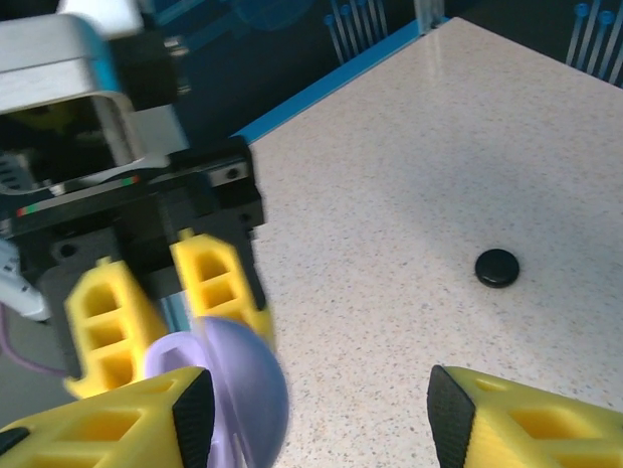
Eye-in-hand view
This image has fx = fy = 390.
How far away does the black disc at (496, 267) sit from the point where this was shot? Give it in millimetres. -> 450 millimetres
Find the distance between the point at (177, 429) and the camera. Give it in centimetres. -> 7.1 centimetres
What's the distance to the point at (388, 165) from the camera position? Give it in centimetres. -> 61.4 centimetres
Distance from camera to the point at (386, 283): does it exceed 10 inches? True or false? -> True
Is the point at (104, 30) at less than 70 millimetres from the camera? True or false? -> False
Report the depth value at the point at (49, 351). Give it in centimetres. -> 62.7 centimetres
